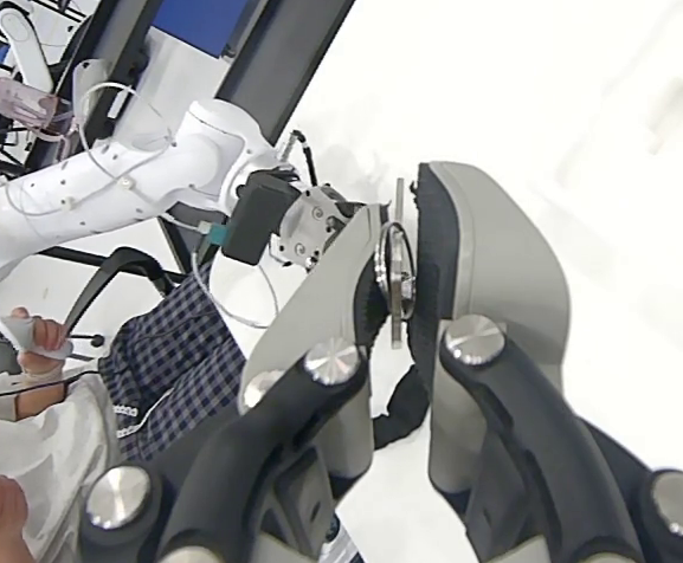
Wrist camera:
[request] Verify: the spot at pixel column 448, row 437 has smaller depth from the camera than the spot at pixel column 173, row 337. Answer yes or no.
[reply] yes
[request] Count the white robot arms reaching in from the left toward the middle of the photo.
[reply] One arm
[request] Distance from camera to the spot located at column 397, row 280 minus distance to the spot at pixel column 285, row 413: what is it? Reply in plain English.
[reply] Around 28 millimeters, I think.
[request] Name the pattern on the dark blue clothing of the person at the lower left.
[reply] Checked, or plaid
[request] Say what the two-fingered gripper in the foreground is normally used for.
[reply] It is used for grasping and holding objects.
